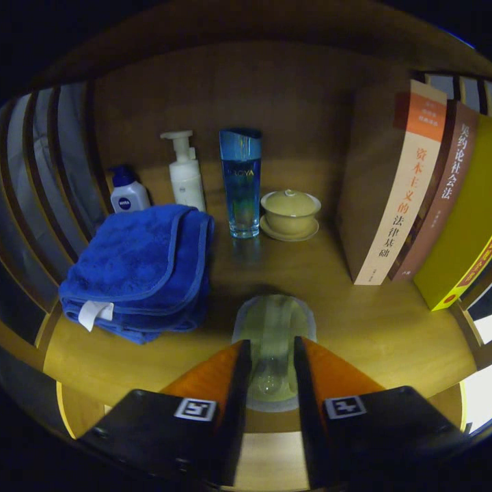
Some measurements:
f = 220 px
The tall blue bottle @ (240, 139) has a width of 0.046 metres.
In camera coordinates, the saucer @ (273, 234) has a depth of 0.322 metres.
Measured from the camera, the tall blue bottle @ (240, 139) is 0.222 metres away.
